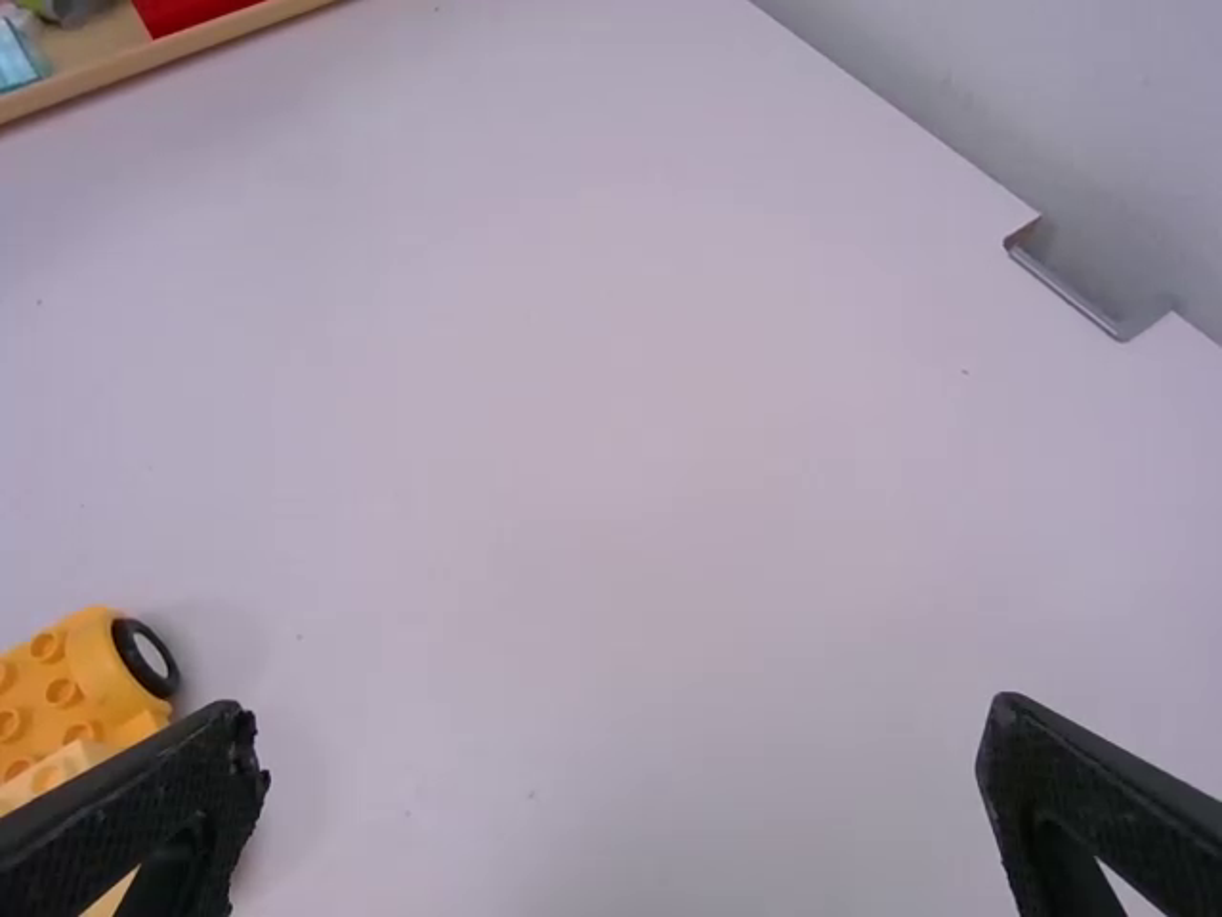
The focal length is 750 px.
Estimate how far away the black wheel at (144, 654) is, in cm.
22.0
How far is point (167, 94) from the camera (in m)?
0.373
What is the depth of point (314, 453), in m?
0.273
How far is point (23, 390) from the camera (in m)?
0.289
